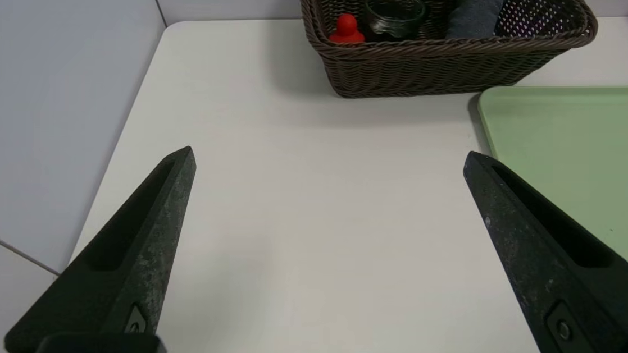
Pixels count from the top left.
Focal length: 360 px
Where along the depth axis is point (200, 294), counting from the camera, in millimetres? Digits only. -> 317
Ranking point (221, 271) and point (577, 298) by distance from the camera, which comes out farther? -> point (221, 271)
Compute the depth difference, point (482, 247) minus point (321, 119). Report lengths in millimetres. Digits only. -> -91
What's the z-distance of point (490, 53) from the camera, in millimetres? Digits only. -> 357
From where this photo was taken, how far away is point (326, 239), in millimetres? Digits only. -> 346
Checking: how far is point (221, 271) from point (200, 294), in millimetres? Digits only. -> 26
